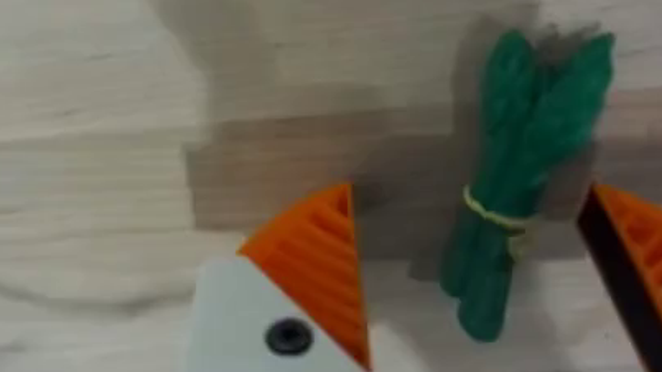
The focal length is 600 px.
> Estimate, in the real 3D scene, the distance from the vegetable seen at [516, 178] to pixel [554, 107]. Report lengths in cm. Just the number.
2.1
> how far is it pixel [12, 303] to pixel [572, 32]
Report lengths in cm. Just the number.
19.0
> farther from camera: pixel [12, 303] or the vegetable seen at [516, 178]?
pixel [12, 303]
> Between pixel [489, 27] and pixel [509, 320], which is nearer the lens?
pixel [489, 27]
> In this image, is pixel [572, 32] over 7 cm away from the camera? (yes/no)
Yes
